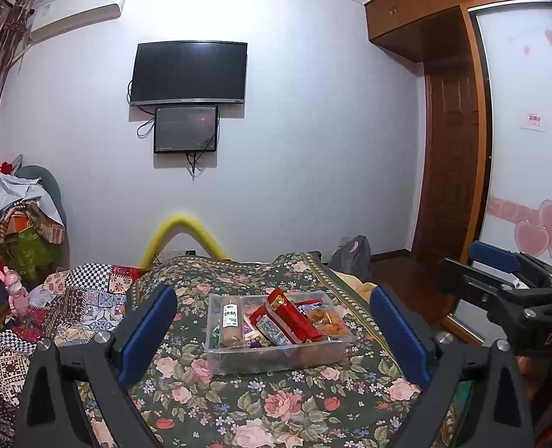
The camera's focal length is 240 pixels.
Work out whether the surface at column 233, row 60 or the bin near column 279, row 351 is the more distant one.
The surface at column 233, row 60.
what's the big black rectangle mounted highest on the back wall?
It looks like a flat-screen TV that's switched off.
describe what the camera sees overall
A room with pale walls and a surface covered in dark floral fabric, with the gripper's black and blue fingers reaching in from the bottom and right. A container of packaged items and a bottle sits on the fabric. Behind it are two wall-mounted screens, a pile of cloth on the left and a wooden door on the right.
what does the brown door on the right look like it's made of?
Wood, by the look of it
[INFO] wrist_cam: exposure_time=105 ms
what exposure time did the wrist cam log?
The log shows an exposure time of 105 ms.
